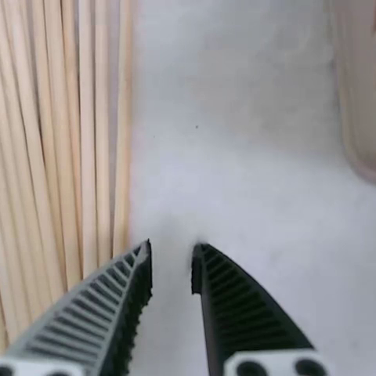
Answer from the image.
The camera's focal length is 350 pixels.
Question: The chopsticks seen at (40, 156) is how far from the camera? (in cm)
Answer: Depth: 16.4 cm.

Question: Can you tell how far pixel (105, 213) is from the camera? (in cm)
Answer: It's 15.8 cm away.

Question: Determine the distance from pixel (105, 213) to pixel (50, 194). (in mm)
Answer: Around 29 mm, point to point.

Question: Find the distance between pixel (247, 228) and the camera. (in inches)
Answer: Somewhere near 5.8 in.

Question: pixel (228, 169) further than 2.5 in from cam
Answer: Yes

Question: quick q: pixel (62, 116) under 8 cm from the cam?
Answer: No

